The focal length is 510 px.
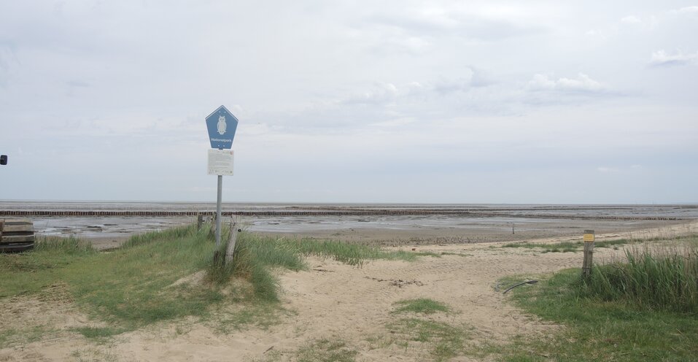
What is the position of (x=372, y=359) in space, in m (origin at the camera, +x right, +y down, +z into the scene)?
(0.25, 1.91, 5.43)

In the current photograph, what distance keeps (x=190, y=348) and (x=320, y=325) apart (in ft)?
5.89

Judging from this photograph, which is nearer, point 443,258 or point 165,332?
point 165,332

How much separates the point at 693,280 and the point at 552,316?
6.35ft

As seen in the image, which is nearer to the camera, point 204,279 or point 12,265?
point 204,279

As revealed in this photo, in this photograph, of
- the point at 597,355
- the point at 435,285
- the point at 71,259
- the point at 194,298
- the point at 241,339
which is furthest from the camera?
the point at 71,259

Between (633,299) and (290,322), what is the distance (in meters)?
4.86

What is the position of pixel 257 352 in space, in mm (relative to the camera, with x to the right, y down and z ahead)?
(-1040, 1952, 5770)

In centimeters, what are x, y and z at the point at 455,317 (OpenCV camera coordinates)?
(156, 199, 739)

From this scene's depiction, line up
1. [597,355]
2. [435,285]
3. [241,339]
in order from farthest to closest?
[435,285], [241,339], [597,355]

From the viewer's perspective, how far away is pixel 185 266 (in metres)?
9.30

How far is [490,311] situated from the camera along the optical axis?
7777mm

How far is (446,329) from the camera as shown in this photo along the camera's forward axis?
6605 millimetres

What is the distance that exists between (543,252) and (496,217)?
129ft

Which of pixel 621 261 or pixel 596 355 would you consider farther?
pixel 621 261

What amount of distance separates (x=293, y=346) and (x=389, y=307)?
8.13ft

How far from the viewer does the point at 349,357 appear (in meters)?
5.51

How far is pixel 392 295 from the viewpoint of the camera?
9.07 meters

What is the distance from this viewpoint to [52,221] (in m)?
37.1

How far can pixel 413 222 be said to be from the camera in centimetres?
4362

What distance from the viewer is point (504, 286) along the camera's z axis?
9.65 meters

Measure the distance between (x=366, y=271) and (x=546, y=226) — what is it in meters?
30.7

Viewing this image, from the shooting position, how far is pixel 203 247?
35.3ft
